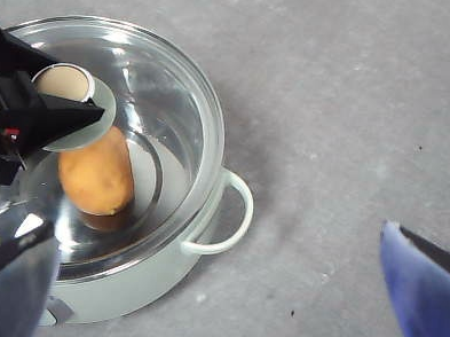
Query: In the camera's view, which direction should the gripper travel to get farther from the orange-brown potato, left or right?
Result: right
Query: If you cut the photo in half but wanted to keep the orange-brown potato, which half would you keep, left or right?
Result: left
